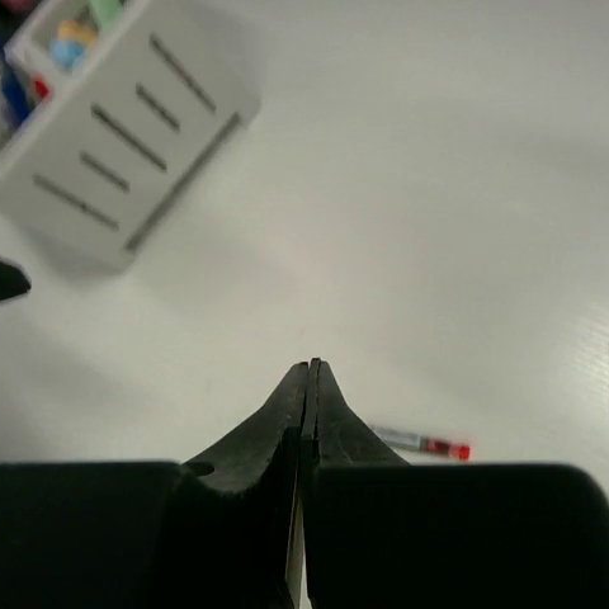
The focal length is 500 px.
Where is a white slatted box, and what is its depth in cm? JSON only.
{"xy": [88, 174], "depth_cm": 36.1}
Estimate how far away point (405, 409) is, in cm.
31.4
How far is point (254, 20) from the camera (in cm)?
48.1
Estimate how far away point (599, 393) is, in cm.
27.6
